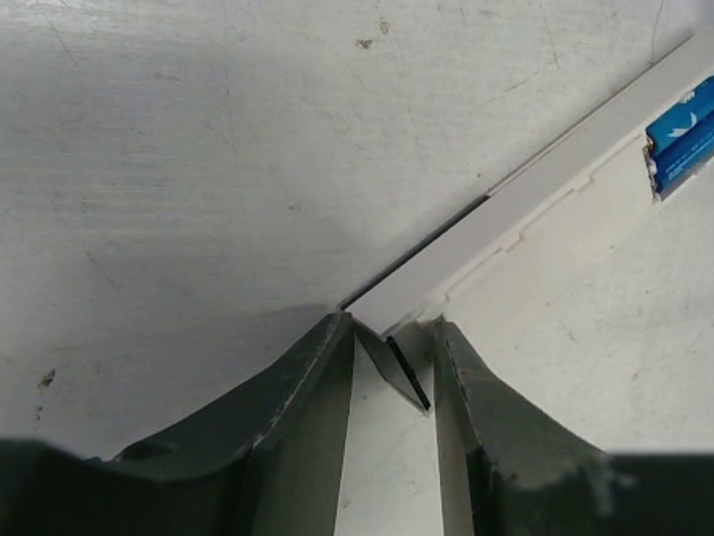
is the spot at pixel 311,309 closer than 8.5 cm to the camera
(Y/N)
N
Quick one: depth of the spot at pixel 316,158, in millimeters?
Roughly 146 mm.
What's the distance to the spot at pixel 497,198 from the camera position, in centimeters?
Around 16.7 cm.
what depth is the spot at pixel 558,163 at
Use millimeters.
Its depth is about 168 mm.
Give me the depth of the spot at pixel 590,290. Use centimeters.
I'd estimate 20.5 cm.
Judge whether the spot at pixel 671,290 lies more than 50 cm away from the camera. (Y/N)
N
